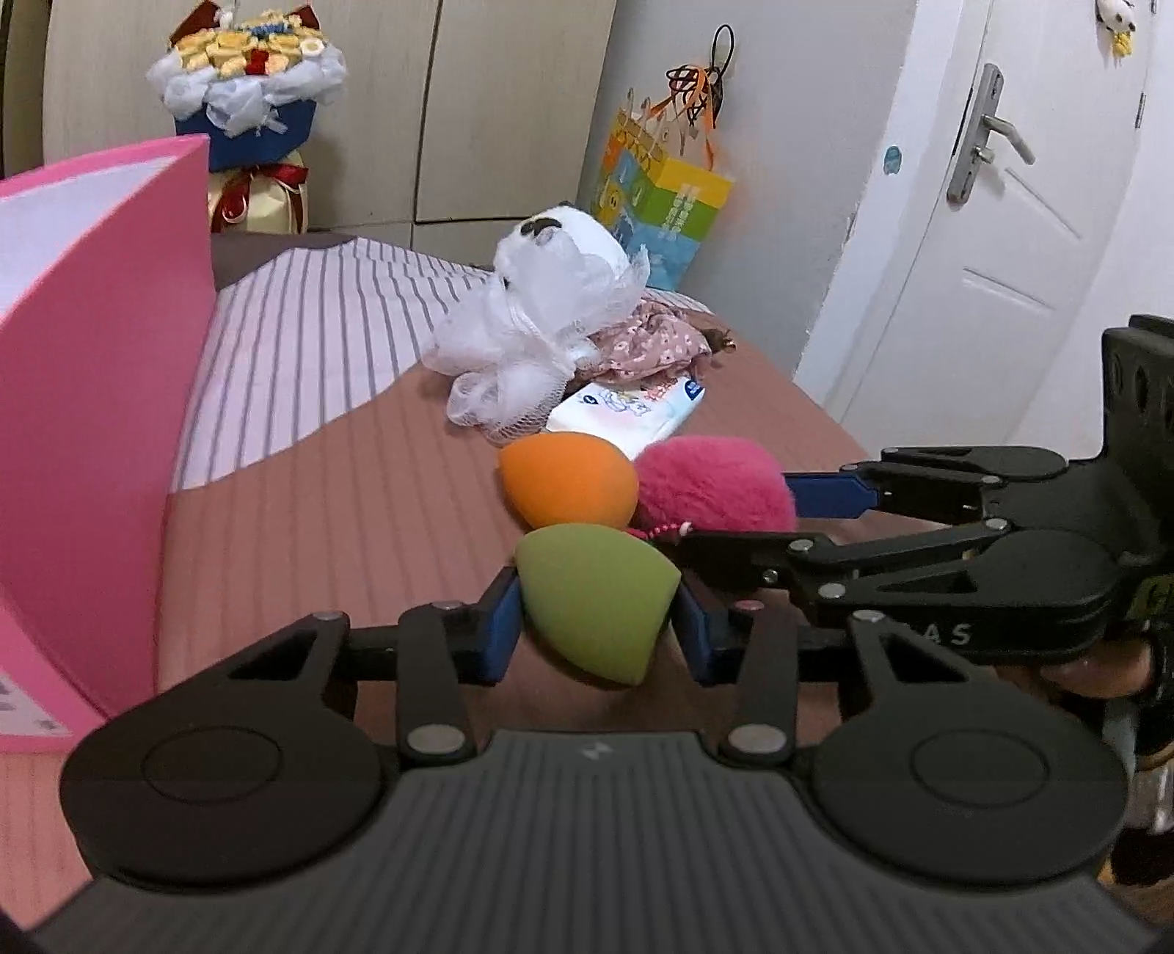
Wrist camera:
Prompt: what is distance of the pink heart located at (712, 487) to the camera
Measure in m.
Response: 0.182 m.

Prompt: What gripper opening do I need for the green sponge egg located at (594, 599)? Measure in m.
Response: 0.041 m.

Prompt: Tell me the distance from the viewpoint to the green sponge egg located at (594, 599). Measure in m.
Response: 0.130 m.

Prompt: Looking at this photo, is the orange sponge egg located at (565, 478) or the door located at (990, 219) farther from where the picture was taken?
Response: The door.

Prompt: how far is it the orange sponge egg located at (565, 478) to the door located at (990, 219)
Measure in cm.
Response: 82.4 cm.

